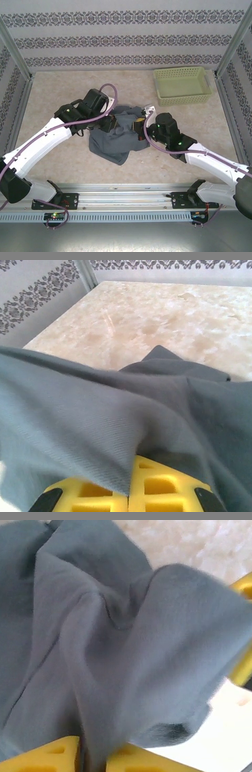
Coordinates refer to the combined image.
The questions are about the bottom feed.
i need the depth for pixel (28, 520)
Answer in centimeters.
24.0 centimeters
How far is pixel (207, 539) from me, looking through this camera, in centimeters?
41.7 centimeters
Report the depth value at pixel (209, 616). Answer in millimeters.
104 millimeters
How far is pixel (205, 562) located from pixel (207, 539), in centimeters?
4.0 centimeters
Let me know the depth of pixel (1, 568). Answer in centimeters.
23.0 centimeters
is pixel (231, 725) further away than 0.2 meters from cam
yes
